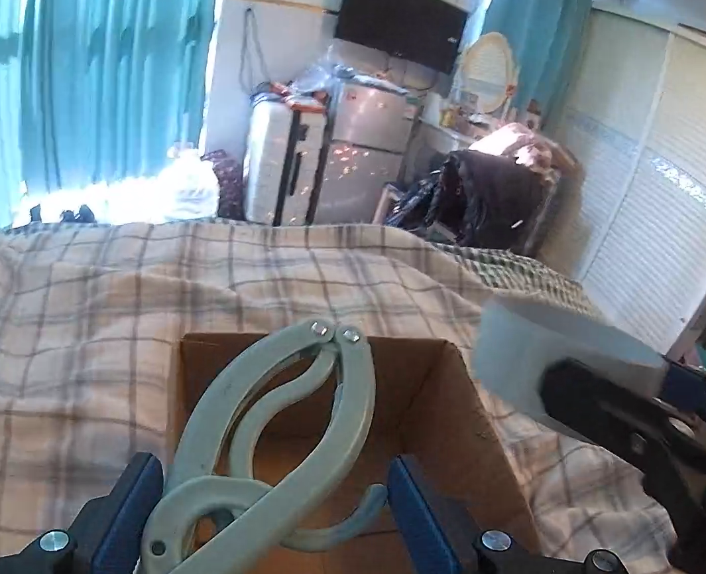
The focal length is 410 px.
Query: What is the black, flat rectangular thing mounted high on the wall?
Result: A television
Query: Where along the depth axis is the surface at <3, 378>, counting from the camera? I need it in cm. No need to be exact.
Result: 25 cm
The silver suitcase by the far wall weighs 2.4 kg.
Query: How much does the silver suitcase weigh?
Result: 2.4 kg
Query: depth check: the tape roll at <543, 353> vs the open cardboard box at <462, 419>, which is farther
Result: The open cardboard box
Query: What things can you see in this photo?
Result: A pale green folding hanger, a cardboard box, a white ring held by a gripper, a plaid bedspread, a suitcase, a small fridge, a television, a mirror and teal curtains.
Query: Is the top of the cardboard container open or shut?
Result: Open
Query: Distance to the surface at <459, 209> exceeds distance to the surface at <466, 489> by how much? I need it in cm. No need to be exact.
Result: 117 cm
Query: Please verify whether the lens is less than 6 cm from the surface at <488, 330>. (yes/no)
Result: No
